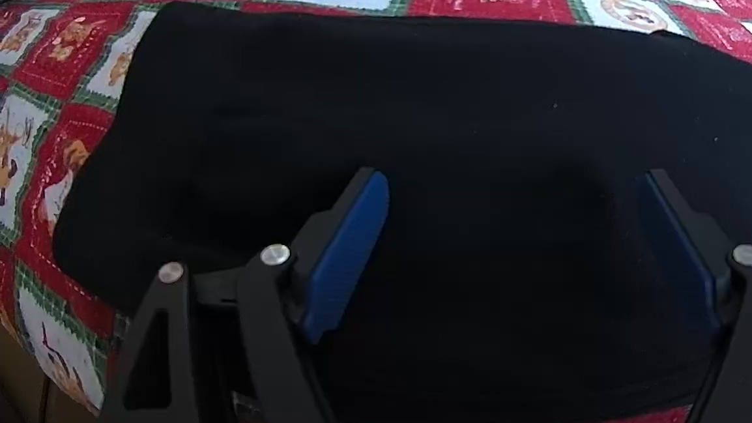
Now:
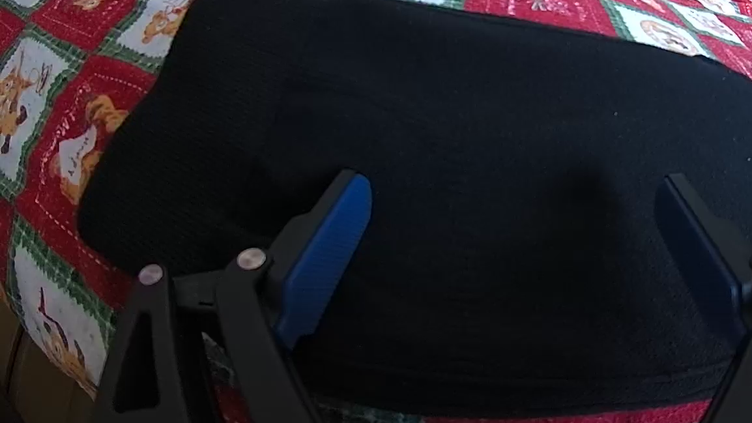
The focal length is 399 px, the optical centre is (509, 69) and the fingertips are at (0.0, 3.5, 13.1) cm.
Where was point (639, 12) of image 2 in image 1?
out of view
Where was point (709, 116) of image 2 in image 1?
[670, 98]
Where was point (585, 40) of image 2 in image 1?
[533, 30]
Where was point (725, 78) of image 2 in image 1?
[687, 53]
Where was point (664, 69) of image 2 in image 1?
[618, 53]
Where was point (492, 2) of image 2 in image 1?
out of view
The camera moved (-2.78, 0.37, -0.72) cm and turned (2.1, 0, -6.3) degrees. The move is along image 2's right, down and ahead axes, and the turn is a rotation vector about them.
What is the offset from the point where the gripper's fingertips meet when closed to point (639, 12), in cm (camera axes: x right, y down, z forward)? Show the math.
Match in image 1: out of view, so can't triangulate
Depth ≈ 31.2 cm
Right of the camera ≈ 10.7 cm
Down from the camera ≈ -4.7 cm
Offset = (right, down, depth) - fingertips = (10.7, -4.7, 31.2) - (0.0, 3.5, 13.1) = (10.7, -8.2, 18.1) cm
Between the fingers? no
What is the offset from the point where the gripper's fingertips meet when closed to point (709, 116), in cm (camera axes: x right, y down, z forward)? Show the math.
Match in image 1: (670, 98)
Lens distortion: too large to triangulate
Depth ≈ 17.1 cm
Right of the camera ≈ 9.5 cm
Down from the camera ≈ 2.3 cm
Offset = (right, down, depth) - fingertips = (9.5, 2.3, 17.1) - (0.0, 3.5, 13.1) = (9.5, -1.2, 4.0) cm
Between the fingers? no
